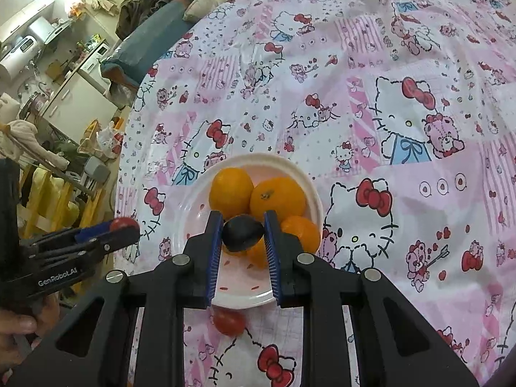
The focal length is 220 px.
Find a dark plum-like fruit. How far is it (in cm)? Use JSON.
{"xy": [243, 233], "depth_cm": 11.2}
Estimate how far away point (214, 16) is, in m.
0.55
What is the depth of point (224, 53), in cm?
48.8
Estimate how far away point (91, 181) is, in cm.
166.9
